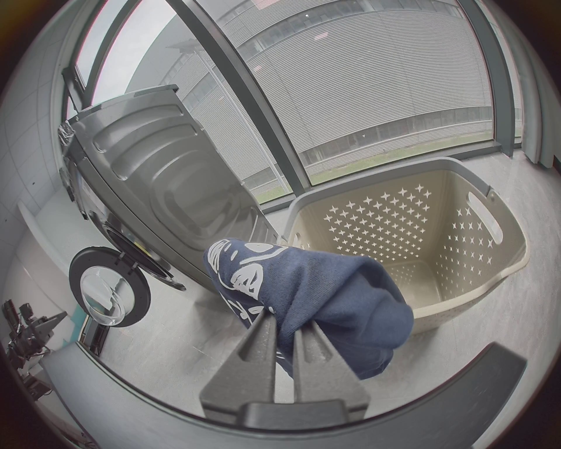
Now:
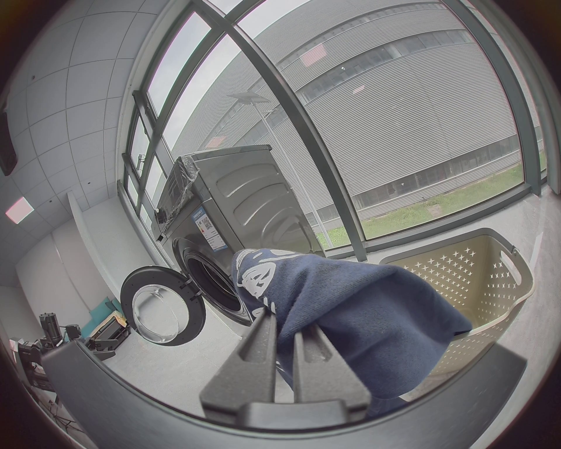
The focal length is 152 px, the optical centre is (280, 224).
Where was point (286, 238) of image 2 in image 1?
[189, 186]
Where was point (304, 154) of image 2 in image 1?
[232, 93]
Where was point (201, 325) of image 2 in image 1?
[147, 298]
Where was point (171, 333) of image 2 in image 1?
[120, 313]
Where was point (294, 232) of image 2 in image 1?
[204, 178]
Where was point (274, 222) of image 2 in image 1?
[171, 170]
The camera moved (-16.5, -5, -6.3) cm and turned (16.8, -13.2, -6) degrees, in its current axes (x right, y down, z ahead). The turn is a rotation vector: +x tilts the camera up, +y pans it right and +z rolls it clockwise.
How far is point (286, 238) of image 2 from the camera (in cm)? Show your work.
Same point in image 1: (189, 186)
Lens distortion: too large to triangulate
Estimated depth ≈ 49.2 cm
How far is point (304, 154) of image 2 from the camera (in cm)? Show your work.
Same point in image 1: (232, 93)
Lens distortion: too large to triangulate
Estimated depth ≈ 88.4 cm
